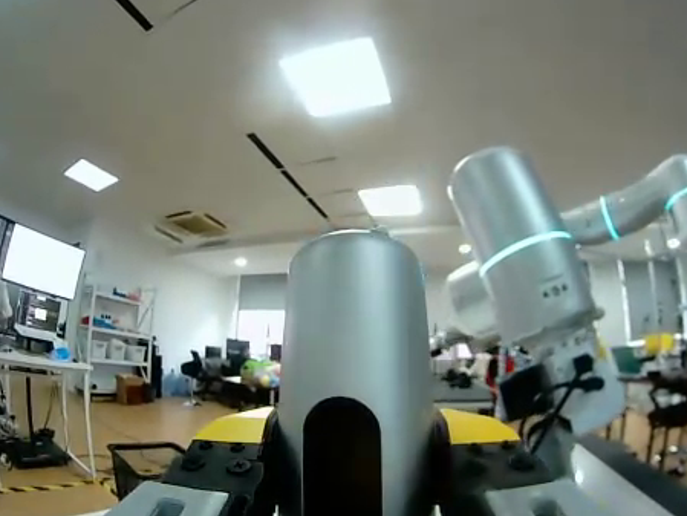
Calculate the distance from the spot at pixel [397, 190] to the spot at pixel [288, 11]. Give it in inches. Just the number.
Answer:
87.2
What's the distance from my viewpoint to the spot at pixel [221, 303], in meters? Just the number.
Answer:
5.825
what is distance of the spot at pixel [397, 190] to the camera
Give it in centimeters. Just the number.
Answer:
333.0
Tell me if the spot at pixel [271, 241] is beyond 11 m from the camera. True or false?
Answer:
False
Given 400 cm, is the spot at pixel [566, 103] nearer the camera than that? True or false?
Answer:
True
